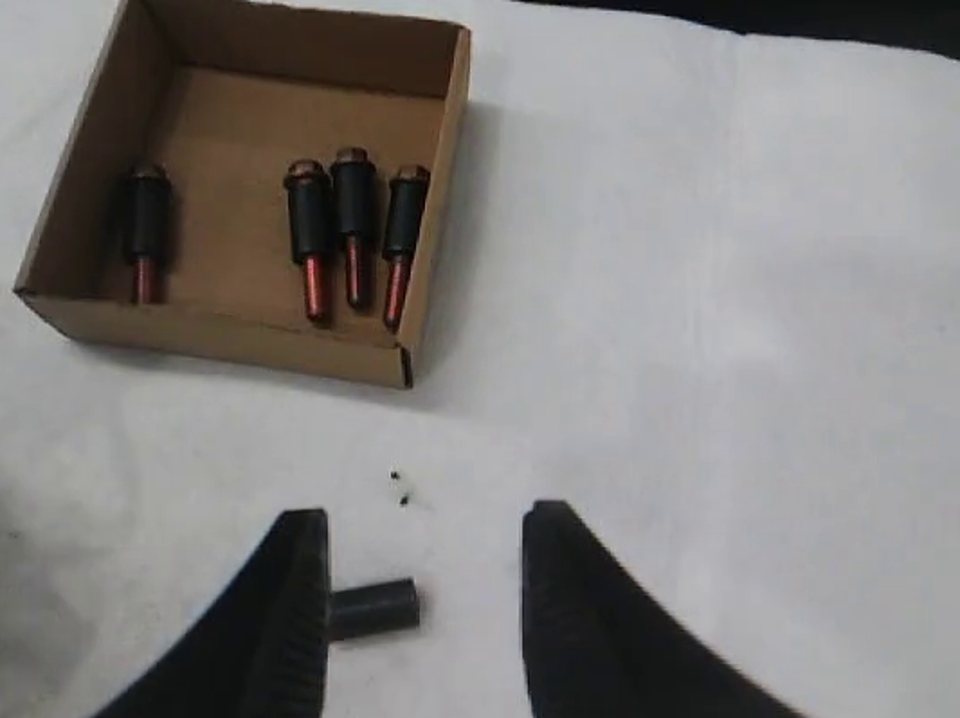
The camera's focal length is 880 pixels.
<question>Quick check: width of the cardboard box?</question>
<answer>approx. 0.152 metres</answer>
<question>Give the depth of the black sleeve relative to the camera.</question>
<answer>approx. 0.314 metres</answer>
<question>how far away is the cardboard box from the camera in this shot</question>
<answer>approx. 0.322 metres</answer>
